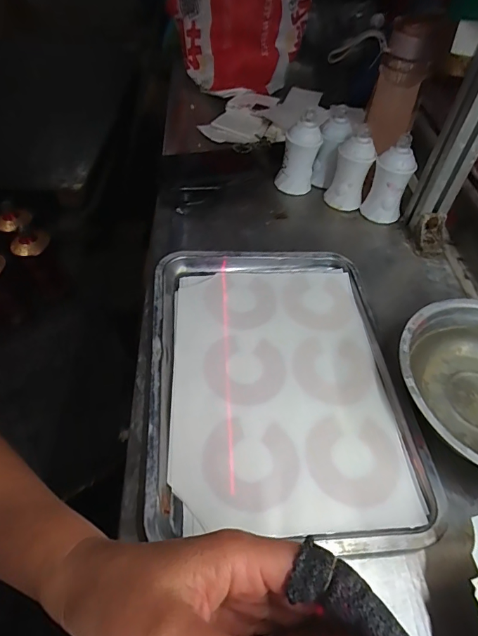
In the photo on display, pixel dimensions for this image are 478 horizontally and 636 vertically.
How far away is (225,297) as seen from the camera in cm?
49.5

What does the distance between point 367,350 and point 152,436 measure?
0.248 m

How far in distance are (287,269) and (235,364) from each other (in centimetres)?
16.1

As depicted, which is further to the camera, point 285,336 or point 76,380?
point 76,380

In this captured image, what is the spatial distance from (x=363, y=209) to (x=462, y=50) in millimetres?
226

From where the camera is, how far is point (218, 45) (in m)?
0.748

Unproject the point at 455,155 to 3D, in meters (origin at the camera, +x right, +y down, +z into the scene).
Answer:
(0.276, -0.208, 0.521)

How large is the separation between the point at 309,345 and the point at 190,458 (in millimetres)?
183

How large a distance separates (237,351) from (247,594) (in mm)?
276

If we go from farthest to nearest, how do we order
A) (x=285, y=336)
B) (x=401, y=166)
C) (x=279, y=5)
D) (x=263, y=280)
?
(x=279, y=5) > (x=401, y=166) > (x=263, y=280) > (x=285, y=336)

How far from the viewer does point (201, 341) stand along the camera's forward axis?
0.441 metres

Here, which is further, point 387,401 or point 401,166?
point 401,166

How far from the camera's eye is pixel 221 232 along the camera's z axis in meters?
0.587

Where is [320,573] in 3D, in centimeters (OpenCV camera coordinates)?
(3.6, 11.3, 18.1)

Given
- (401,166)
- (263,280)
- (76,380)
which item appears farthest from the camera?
(76,380)

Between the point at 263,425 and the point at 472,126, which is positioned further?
the point at 472,126

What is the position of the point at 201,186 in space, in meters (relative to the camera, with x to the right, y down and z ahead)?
(-0.059, -0.207, 0.642)

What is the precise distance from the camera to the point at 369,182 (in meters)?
0.618

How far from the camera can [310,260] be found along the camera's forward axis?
0.539m

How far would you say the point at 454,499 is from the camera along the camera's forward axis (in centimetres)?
37.3

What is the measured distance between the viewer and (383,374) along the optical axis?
1.440 ft

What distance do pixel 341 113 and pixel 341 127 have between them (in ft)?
0.064

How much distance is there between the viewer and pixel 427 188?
57.0 cm
